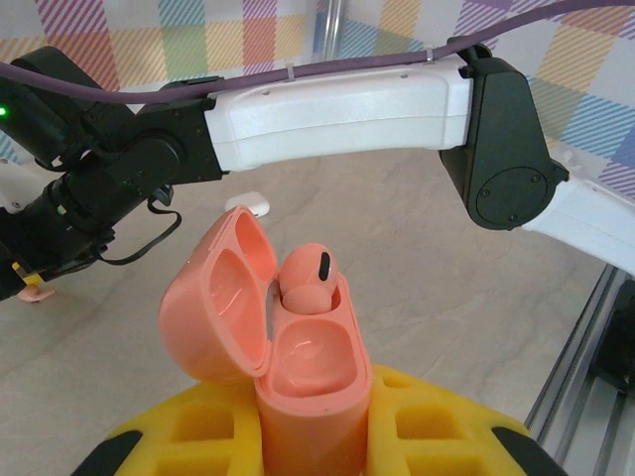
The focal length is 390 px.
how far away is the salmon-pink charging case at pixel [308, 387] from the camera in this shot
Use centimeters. ~6.7cm
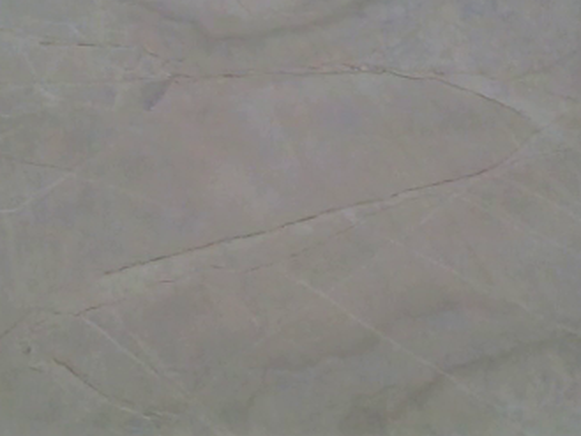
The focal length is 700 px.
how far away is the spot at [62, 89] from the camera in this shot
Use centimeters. ~17.5cm
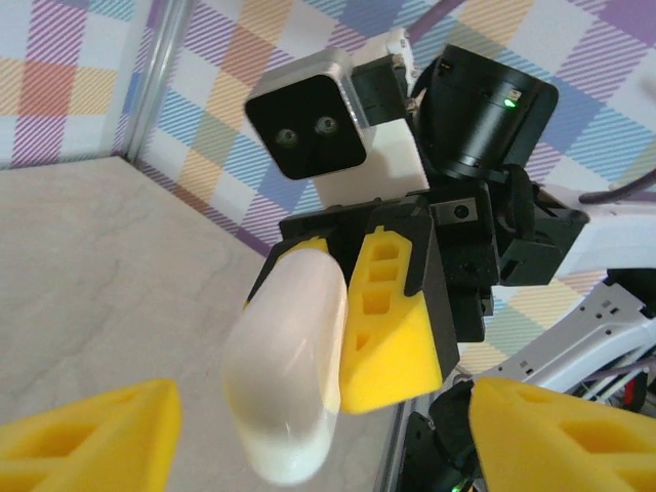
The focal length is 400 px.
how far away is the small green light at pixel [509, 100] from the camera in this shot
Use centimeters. ~20.5cm
